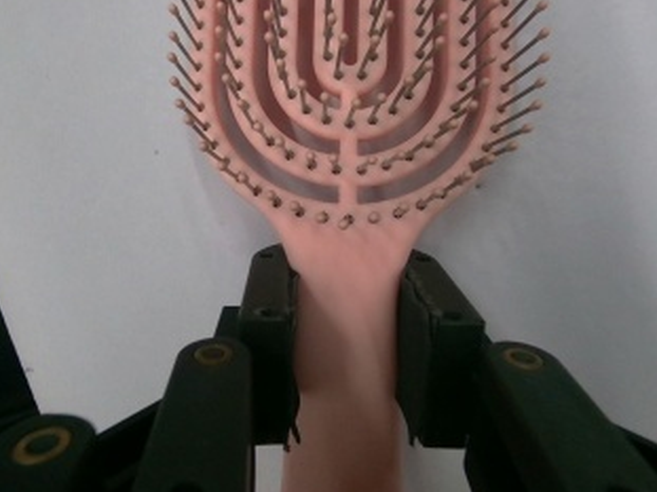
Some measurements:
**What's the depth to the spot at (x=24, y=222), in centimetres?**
10.9 cm

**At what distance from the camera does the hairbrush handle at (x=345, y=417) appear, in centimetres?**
8.3 cm

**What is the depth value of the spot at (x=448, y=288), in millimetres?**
80 mm

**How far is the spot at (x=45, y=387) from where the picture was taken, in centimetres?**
11.0 cm

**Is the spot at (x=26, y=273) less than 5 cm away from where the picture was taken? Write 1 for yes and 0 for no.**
0

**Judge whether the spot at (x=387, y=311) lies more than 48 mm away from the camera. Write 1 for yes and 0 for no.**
1

